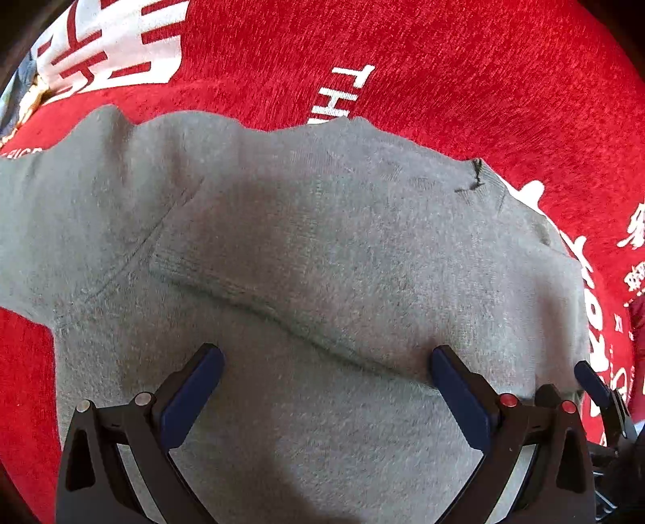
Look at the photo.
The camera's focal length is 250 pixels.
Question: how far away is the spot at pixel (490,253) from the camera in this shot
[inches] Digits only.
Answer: 6.0

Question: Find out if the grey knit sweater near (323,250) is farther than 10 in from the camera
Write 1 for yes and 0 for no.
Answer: 0

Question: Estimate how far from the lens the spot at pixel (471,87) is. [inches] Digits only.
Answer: 5.5

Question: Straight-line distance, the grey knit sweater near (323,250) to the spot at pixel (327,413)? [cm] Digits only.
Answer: 7.9

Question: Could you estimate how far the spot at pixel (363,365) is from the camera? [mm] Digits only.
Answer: 109

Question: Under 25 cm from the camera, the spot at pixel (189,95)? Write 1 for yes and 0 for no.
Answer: 1

